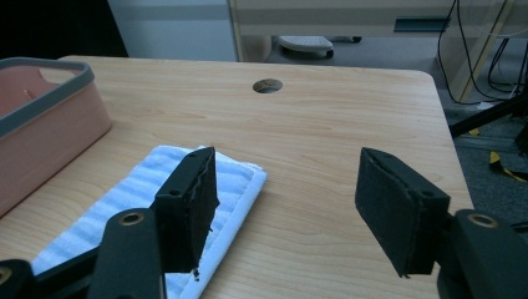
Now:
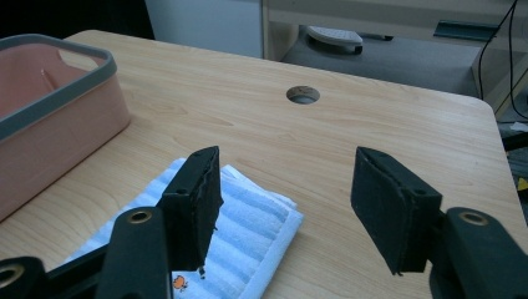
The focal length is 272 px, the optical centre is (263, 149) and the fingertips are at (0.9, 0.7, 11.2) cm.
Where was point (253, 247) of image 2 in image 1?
[225, 202]
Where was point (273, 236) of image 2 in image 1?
[241, 191]
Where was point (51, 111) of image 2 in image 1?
[37, 115]
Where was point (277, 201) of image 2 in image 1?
[243, 165]
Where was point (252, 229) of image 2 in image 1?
[223, 190]
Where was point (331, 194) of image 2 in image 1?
[295, 160]
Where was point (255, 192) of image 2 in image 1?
[225, 161]
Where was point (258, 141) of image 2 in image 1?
[229, 127]
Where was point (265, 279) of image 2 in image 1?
[236, 224]
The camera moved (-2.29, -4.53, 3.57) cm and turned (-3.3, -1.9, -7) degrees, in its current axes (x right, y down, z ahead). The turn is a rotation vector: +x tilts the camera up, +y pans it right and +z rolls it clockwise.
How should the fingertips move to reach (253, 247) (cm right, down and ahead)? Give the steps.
In image 1: (225, 202)
Lens distortion: small
With the camera's turn undone = (225, 202) rotated by (3.3, 1.9, 7) degrees = (229, 181)
Shift in y = 181 - 247 = -66 px
Pixels from centre = 181 - 149 = 32 px
Depth = (focal length · move down - pixels from centre · move ahead) / shift = (272 · (-4.53) - 32 · 3.57) / (-66) = (-1232.16 - 114.24) / (-66) = -1346.4 / (-66) = 20.4 cm
Right of the camera = (x - centre x) · depth / focal length = (253 - 263) · 20.4 / 272 = -0.8 cm
Down from the camera = (y - centre y) · depth / focal length = (247 - 149) · 20.4 / 272 = 7.3 cm
From the fingertips = (right, down, depth) - fingertips = (-0.8, 7.3, 20.4) - (0.9, 0.7, 11.2) = (-1.7, 6.6, 9.2) cm
Between the fingers? no
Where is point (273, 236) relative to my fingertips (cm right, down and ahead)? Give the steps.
In image 1: (241, 191)
Lens distortion: small
With the camera's turn undone = (241, 191) rotated by (3.3, 1.9, 7) degrees = (246, 173)
Shift in y = 173 - 236 = -63 px
Pixels from centre = 173 - 149 = 24 px
Depth = (focal length · move down - pixels from centre · move ahead) / shift = (272 · (-4.53) - 24 · 3.57) / (-63) = (-1232.16 - 85.68) / (-63) = -1317.84 / (-63) = 20.9 cm
Right of the camera = (x - centre x) · depth / focal length = (273 - 263) · 20.9 / 272 = 0.8 cm
Down from the camera = (y - centre y) · depth / focal length = (236 - 149) · 20.9 / 272 = 6.7 cm
From the fingertips = (right, down, depth) - fingertips = (0.8, 6.7, 20.9) - (0.9, 0.7, 11.2) = (-0.1, 6.0, 9.7) cm
Between the fingers? no
